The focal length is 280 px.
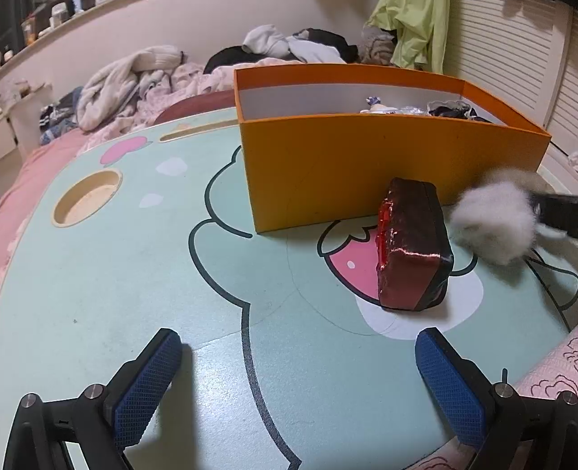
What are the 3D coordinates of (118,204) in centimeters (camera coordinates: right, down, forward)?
(-13.4, -2.5, 18.7)

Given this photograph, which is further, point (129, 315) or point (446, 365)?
point (129, 315)

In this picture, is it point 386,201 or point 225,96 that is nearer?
point 386,201

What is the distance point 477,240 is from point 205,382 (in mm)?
161

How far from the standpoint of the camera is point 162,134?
0.27 meters

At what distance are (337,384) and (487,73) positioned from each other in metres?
1.10

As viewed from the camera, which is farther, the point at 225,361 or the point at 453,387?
the point at 225,361

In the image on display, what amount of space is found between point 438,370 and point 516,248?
0.288ft

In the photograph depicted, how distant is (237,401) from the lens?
0.309 feet

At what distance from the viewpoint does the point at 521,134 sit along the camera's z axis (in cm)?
13.0

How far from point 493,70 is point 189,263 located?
1084mm

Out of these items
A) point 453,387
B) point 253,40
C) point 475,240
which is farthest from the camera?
point 253,40

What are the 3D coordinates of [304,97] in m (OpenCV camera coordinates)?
(0.013, -0.120, 0.219)

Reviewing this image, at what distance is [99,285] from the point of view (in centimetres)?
13.4

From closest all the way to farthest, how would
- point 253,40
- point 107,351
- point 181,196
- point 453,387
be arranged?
point 453,387 < point 107,351 < point 181,196 < point 253,40

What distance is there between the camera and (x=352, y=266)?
0.14 m

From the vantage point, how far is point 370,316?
11.9 centimetres

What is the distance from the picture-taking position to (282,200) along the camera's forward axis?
14.4 cm

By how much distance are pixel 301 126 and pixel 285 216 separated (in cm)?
5.5

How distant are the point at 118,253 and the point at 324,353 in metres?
0.14

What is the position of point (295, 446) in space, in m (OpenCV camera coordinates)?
(0.002, 0.078, 0.080)

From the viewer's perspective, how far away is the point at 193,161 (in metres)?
0.22

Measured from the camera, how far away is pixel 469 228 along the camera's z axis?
13.4 cm
